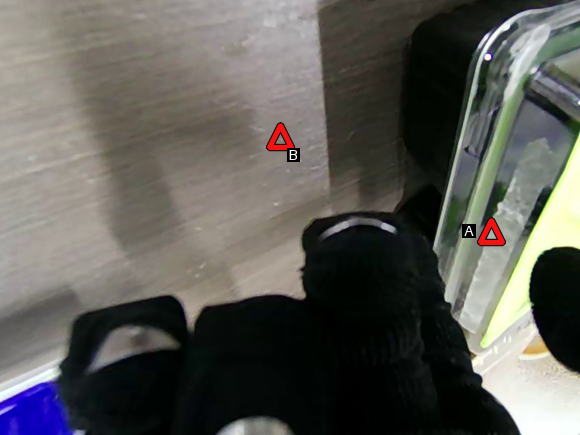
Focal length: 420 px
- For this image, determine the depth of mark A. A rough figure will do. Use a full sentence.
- Mark A has a depth from the camera of 13 cm.
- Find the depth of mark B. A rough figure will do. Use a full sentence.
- Mark B sits 13 cm from the camera.
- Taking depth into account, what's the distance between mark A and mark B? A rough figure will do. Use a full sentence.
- Between mark A and mark B, the distance is 8 cm.
